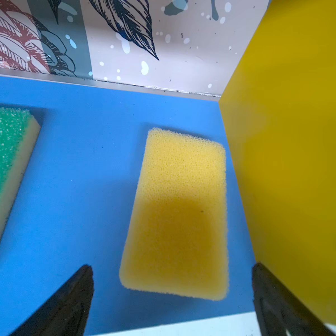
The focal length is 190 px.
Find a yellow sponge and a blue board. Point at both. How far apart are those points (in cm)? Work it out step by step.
Yellow sponge: pixel (178, 209), depth ≈ 13.8 cm
Blue board: pixel (80, 174), depth ≈ 15.8 cm
Offset in the image plane ≈ 8.5 cm
Depth offset = 15.8 - 13.8 = 2.0 cm
Total distance = sqrt(offset in the image plane^2 + depth offset^2) = sqrt(8.5^2 + 2.0^2) = 8.7 cm
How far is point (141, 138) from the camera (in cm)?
18.6
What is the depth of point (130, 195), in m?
0.160
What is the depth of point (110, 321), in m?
0.120
